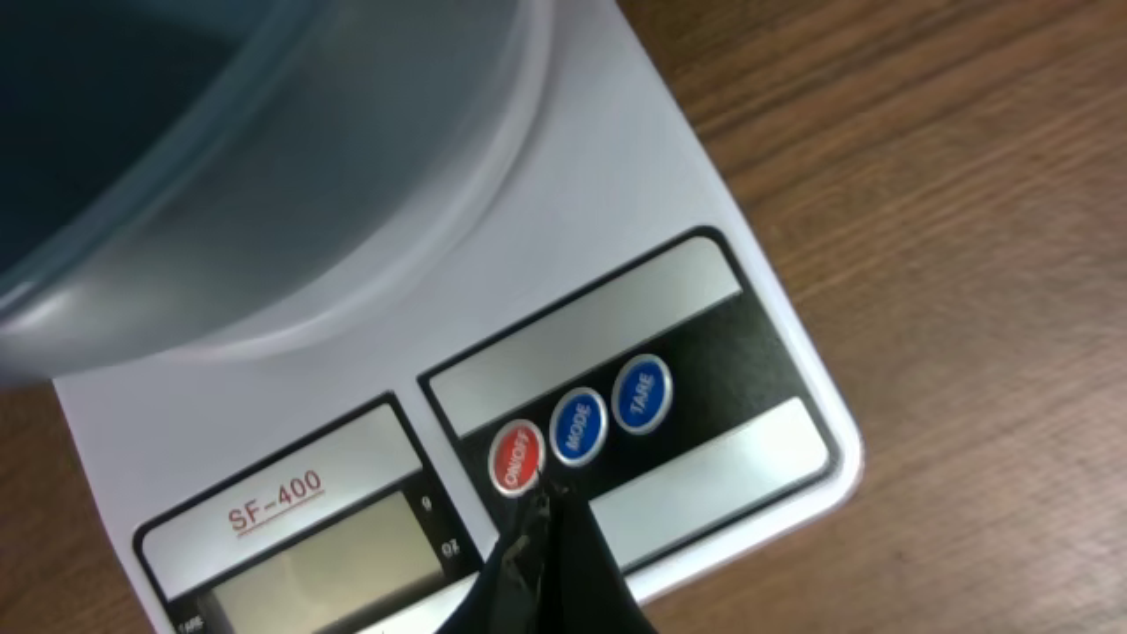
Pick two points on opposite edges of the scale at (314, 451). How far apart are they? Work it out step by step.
Real size ≈ 15.3 cm
Edges: (119, 557), (743, 220)
Apparent size = √((743 - 119)² + (557 - 220)²) = 709 px
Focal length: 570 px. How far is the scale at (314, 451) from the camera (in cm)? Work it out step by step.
Depth = focal length · real size / apparent size = 570 · 15.3 / 709 = 12.3 cm
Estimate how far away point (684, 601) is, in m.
0.128
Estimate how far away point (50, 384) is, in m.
0.156
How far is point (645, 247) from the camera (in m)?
0.115
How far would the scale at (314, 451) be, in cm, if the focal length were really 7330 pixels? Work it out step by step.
Depth = focal length · real size / apparent size = 7330 · 15.3 / 709 = 158.2 cm
